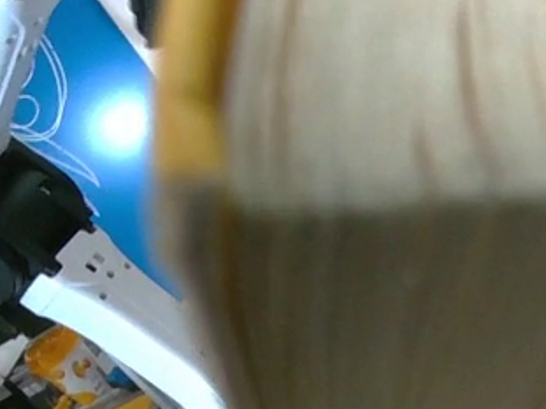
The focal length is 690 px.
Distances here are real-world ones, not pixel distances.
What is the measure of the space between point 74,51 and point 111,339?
380mm

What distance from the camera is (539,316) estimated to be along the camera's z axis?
0.046 m

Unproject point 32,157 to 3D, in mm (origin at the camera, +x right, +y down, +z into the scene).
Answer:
(-170, -32, 528)

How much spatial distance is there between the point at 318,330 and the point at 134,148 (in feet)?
2.628

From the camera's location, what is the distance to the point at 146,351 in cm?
52.3

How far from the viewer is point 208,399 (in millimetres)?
525

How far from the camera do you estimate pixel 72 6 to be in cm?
76.8

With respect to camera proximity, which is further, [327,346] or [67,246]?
[67,246]

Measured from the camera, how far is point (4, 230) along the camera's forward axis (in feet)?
1.604

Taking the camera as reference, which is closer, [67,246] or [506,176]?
[506,176]

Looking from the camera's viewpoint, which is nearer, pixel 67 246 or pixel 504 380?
pixel 504 380

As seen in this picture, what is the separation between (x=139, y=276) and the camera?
0.544 meters

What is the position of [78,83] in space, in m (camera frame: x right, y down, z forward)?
(-0.208, -0.129, 0.801)

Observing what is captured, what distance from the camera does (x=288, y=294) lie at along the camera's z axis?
1.80 inches

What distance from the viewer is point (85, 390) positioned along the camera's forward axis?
42.37 inches

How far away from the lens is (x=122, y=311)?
517mm

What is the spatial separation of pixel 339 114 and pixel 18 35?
38.9cm

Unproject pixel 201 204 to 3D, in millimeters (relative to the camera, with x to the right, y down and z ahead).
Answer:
(-4, 0, 44)

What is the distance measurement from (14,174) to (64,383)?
649mm

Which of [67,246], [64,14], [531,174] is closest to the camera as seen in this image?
[531,174]

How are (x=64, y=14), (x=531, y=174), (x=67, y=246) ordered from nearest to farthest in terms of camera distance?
(x=531, y=174), (x=67, y=246), (x=64, y=14)
